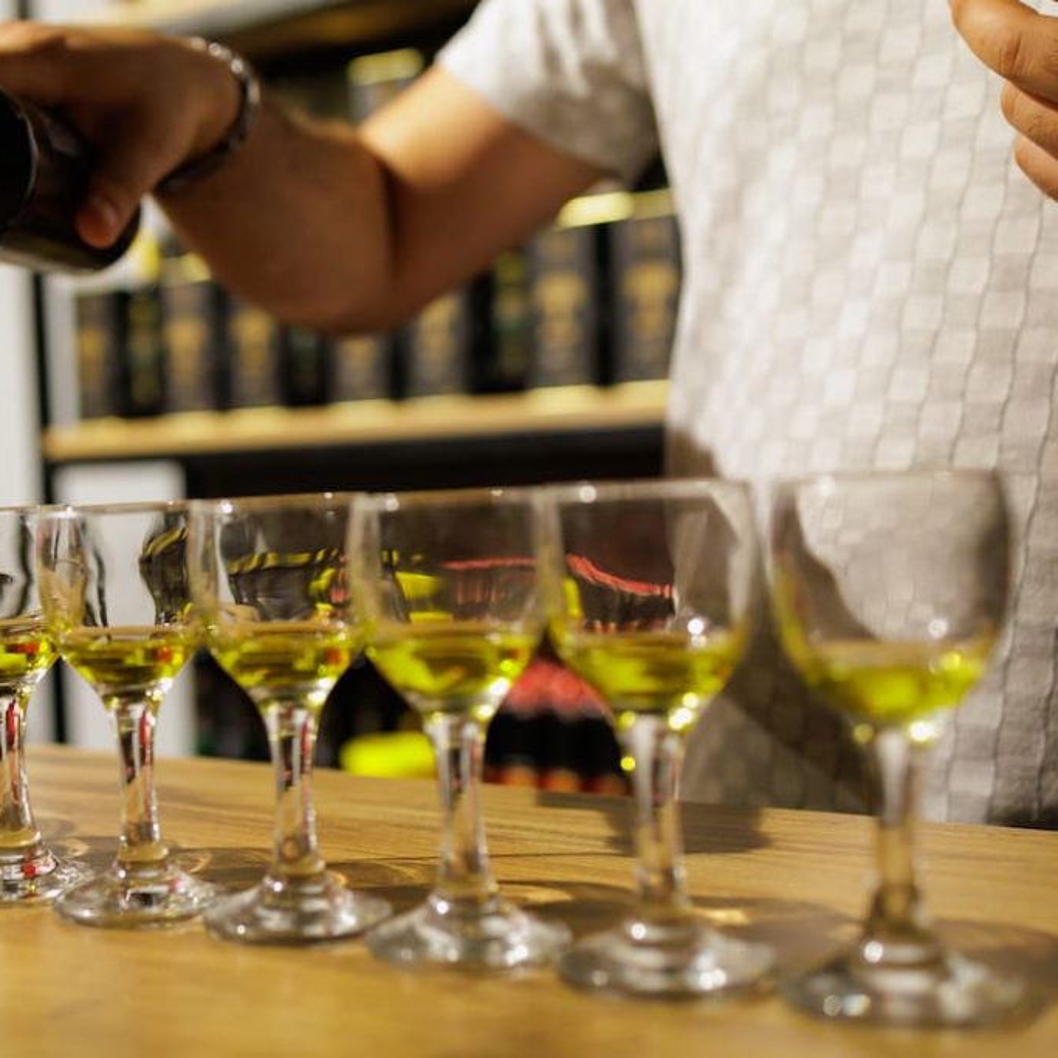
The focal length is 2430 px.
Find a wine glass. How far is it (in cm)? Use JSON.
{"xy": [896, 679], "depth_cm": 60.0}
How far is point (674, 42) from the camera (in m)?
1.009
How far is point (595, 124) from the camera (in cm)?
109.5
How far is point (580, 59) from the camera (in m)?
1.069
